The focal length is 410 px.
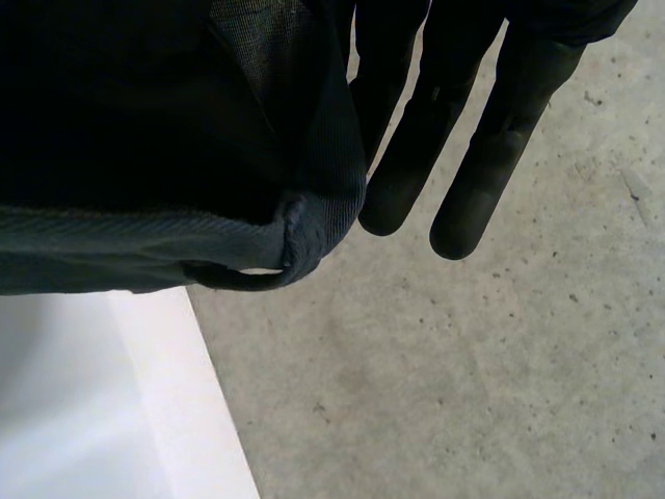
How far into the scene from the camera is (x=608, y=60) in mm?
515

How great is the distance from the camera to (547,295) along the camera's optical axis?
496 mm

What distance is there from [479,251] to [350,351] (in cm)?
20.2

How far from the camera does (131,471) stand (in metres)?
0.29

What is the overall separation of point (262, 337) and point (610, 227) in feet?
1.48

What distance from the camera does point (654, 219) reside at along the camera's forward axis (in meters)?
0.50

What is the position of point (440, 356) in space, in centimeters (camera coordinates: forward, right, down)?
(49.8, 13.5, 13.4)

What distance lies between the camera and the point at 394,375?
0.50m

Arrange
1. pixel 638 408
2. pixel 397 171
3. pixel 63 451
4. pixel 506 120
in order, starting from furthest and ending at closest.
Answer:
1. pixel 638 408
2. pixel 63 451
3. pixel 397 171
4. pixel 506 120

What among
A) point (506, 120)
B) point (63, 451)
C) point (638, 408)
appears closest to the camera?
point (506, 120)

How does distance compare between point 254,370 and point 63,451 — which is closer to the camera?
point 63,451

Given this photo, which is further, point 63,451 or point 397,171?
point 63,451

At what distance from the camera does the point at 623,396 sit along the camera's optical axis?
1.578 ft

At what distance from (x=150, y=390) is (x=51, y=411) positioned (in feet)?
0.37

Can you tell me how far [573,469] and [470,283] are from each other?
0.810 feet

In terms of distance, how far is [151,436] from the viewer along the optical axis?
1.074 ft

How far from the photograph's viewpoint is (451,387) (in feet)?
1.62

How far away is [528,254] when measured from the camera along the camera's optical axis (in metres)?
0.50

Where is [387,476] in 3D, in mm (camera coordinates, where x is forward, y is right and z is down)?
(489, 70, 277)

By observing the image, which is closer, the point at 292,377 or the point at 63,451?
the point at 63,451

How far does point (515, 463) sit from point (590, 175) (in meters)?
0.36

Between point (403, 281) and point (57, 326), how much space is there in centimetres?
36.2

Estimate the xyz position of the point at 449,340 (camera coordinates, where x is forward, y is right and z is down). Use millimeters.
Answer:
(498, 147, 115)
